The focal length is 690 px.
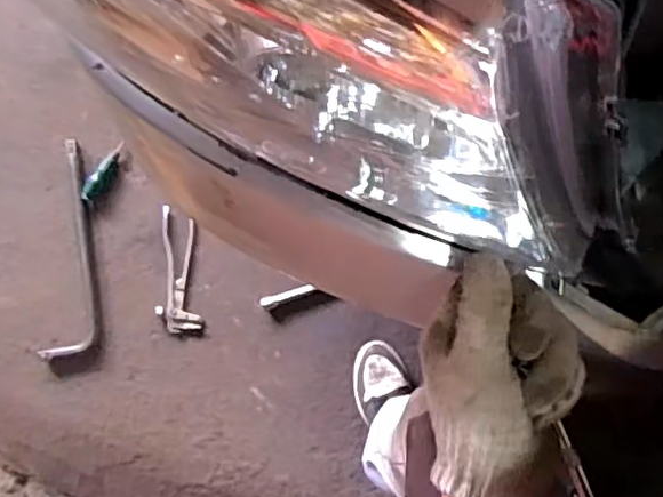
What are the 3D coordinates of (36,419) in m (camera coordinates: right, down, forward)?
(-0.604, 0.351, 1.498)

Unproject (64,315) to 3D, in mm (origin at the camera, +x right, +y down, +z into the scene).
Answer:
(-524, 130, 1427)

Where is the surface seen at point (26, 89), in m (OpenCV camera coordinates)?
(-0.598, -0.320, 1.407)

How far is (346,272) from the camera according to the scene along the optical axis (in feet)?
4.315

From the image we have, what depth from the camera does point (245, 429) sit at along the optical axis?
1389mm

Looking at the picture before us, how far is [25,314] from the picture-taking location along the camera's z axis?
144.6 centimetres

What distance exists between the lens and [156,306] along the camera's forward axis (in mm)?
1395

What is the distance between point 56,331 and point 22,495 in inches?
15.66

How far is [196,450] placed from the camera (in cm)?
139.8

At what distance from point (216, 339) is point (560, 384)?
1084 millimetres

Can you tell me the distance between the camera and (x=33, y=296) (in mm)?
1435

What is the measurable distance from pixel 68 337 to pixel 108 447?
0.760 ft

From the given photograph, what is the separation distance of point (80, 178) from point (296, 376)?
0.602 meters

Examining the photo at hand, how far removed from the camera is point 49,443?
1.503 meters

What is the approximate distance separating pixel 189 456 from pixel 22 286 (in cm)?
47.6

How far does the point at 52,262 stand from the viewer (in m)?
1.426

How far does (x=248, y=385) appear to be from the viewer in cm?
138.4
